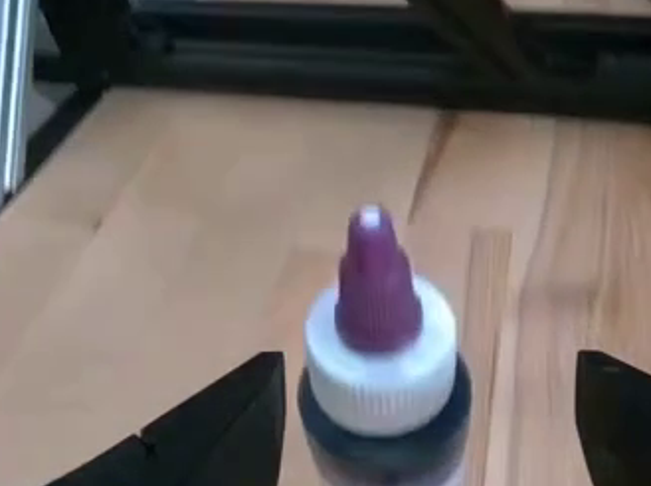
tool tip to the bottle, in tool frame
0.4 inches to the left / 0.0 inches down / 0.1 inches back
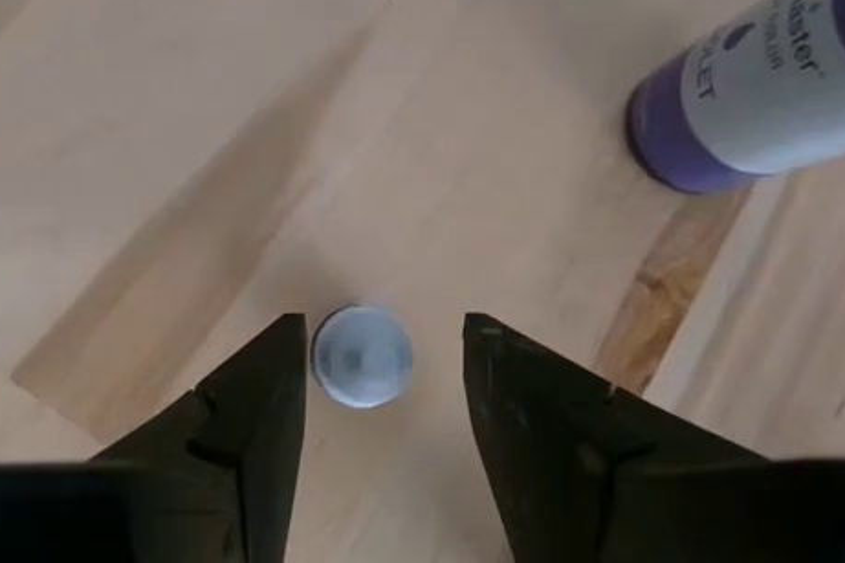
tool tip to the small bottle @ (783,94), in tool frame
Options: 2.8 inches to the right / 1.7 inches up / 0.5 inches forward | 2.8 inches to the right / 1.7 inches down / 0.5 inches forward | 2.8 inches to the left / 1.7 inches up / 0.5 inches forward | 2.8 inches to the left / 1.7 inches down / 0.5 inches forward
2.8 inches to the right / 1.7 inches up / 0.5 inches forward
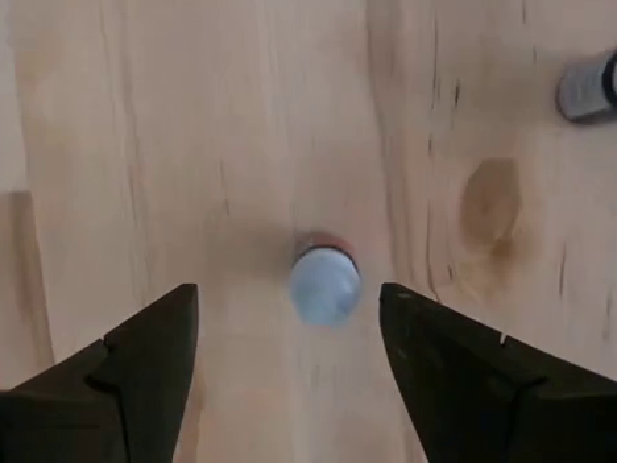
tool tip to the small bottle @ (613,86), in tool frame
Options: 2.8 inches to the left / 2.0 inches down / 0.3 inches forward | 2.8 inches to the right / 2.0 inches down / 0.3 inches forward | 2.8 inches to the right / 2.0 inches up / 0.3 inches forward | 2.8 inches to the left / 2.0 inches up / 0.3 inches forward
2.8 inches to the right / 2.0 inches up / 0.3 inches forward
